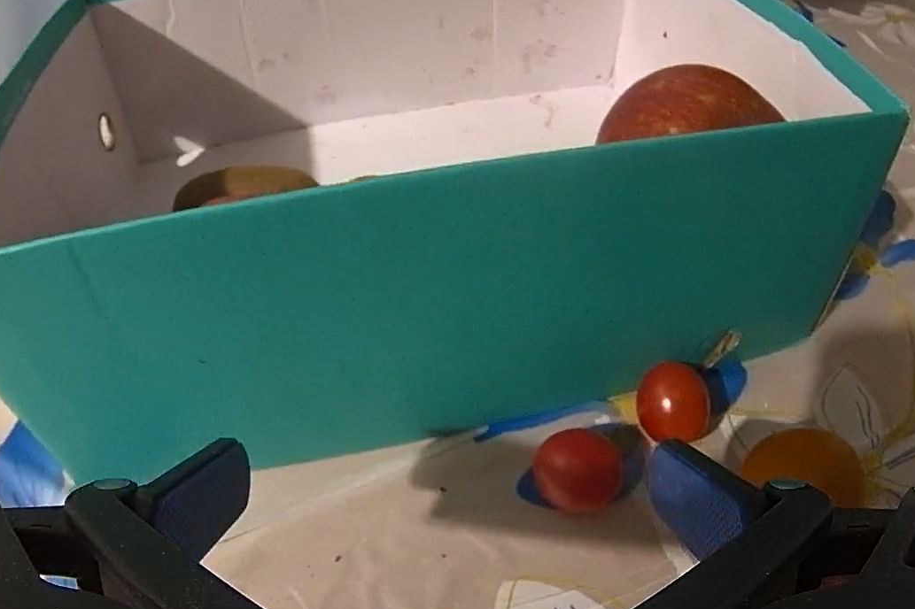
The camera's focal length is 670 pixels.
I'm about to grab the red cherry tomato at 575,466. How wide is it, in centimeters? 3 cm
Range to the teal box, in centimeters? 16 cm
